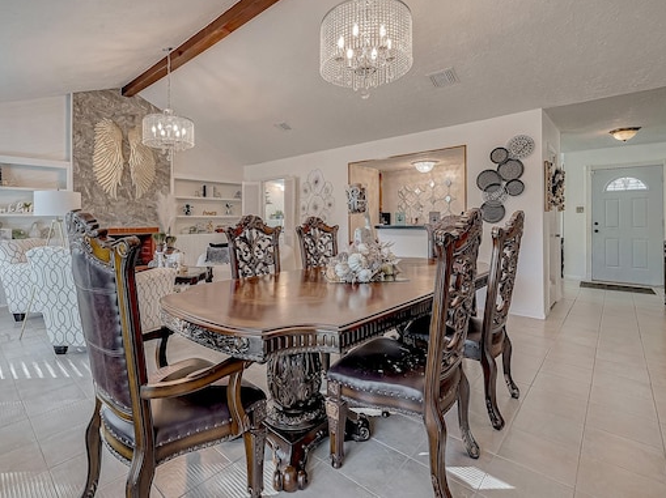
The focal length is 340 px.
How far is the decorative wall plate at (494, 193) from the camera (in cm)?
442.2
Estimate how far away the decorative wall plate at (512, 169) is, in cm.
427.3
